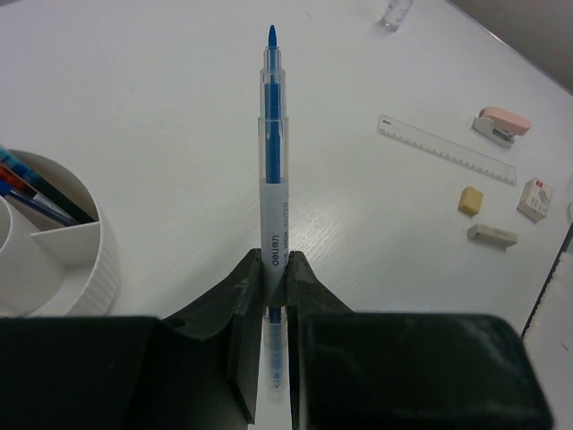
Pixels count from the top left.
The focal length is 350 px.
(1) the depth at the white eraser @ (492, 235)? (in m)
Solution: 0.409 m
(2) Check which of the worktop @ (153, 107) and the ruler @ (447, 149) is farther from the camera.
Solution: The ruler
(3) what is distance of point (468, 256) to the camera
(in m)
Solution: 0.408 m
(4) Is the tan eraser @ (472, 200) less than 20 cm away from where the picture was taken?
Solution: No
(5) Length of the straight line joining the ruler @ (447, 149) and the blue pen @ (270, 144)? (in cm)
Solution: 43.0 cm
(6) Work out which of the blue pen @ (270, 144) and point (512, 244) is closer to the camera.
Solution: The blue pen @ (270, 144)
